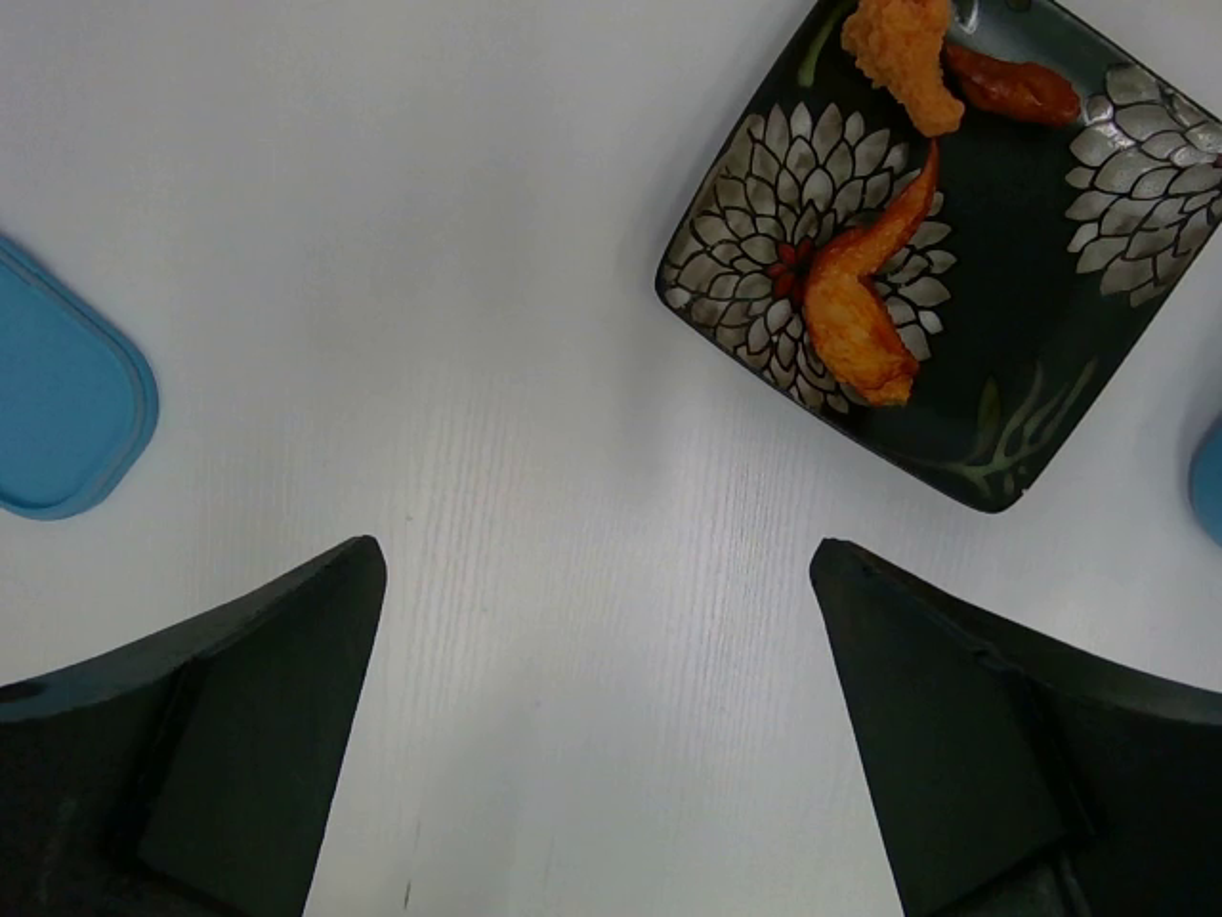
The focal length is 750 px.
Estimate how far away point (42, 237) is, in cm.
34.1
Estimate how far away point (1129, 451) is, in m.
0.346
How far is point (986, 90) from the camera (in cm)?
30.8
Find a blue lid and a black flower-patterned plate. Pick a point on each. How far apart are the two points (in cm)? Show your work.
Blue lid: at (79, 390), depth ~ 34.3 cm
Black flower-patterned plate: at (1058, 237), depth ~ 32.7 cm
Difference in the image plane ~ 45.1 cm
Depth difference = 34.3 - 32.7 = 1.6 cm
Straight-line distance = sqrt(difference in the image plane**2 + depth difference**2) = sqrt(45.1**2 + 1.6**2) = 45.1 cm
